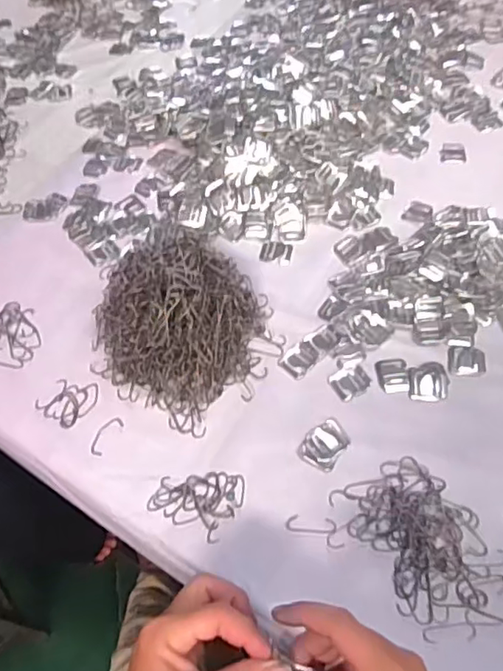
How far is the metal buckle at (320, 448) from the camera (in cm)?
53.3
